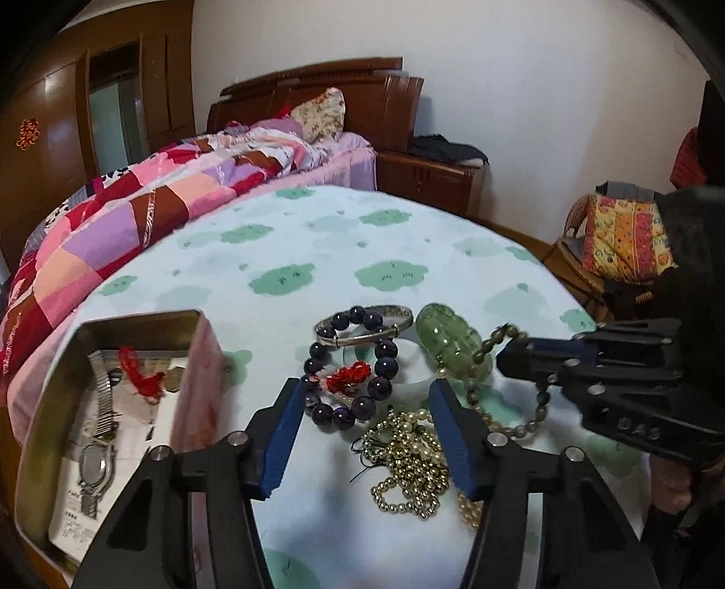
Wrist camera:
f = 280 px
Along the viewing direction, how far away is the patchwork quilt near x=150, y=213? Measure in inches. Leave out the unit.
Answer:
23.7
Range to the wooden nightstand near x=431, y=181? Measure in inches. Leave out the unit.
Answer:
49.6
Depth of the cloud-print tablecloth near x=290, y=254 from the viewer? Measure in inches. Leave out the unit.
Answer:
11.5
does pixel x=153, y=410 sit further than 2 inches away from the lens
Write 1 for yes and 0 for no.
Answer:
1
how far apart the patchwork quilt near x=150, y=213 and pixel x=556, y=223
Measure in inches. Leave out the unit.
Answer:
76.7
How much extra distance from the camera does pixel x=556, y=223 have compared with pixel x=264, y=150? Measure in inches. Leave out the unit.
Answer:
12.4
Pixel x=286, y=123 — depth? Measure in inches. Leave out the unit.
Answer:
48.7
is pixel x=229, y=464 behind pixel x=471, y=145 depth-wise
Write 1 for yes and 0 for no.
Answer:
0
